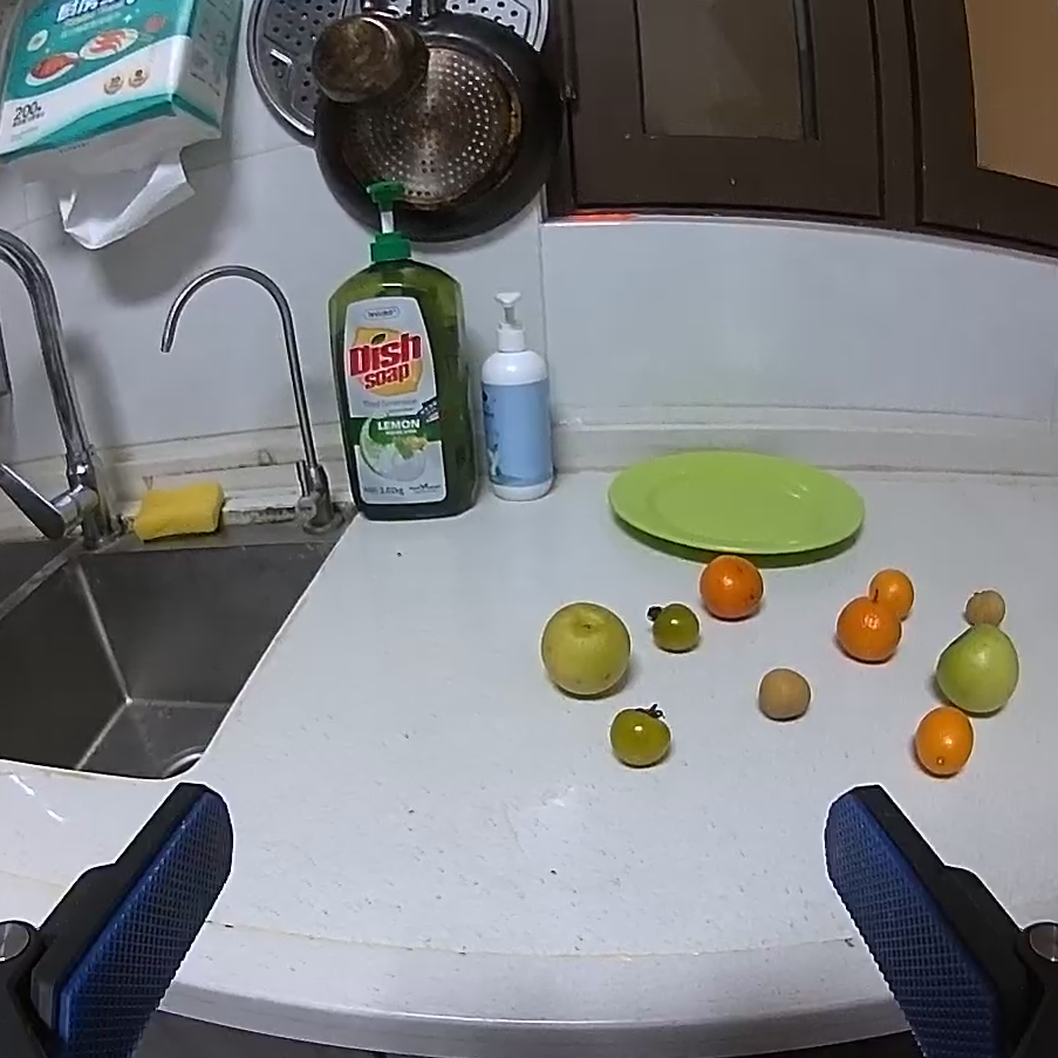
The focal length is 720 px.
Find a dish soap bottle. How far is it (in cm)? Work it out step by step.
Pixel: (396, 320)
Endpoints: (336, 357), (462, 343)
Span in the image = √((462 − 336)² + (357 − 343)²) = 127 px
True span ≈ 10.6 cm
Distance = focal length × true span ÷ span in the image = 720 × 10.6 ÷ 127 = 60.1 cm
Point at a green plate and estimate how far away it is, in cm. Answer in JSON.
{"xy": [702, 500], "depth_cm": 62.6}
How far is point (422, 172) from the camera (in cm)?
55.9
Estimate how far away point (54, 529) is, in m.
0.613
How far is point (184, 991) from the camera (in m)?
0.238
